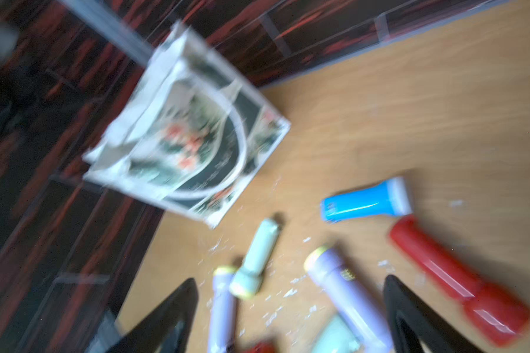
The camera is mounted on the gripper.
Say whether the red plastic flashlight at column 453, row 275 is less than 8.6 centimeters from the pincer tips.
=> No
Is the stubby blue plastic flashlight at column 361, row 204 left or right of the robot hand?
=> Right
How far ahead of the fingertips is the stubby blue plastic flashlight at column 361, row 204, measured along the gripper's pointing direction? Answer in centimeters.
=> 16.5 centimeters
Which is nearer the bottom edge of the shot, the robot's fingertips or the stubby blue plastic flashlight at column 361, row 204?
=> The robot's fingertips
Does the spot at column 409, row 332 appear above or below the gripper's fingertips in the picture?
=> Below
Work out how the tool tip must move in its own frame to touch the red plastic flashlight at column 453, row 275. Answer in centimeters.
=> 16.0 centimeters right, then 8.0 centimeters down, then 7.1 centimeters forward
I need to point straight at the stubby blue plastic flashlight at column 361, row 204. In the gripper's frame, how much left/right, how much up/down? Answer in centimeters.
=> 10.0 centimeters right, then 6.7 centimeters down
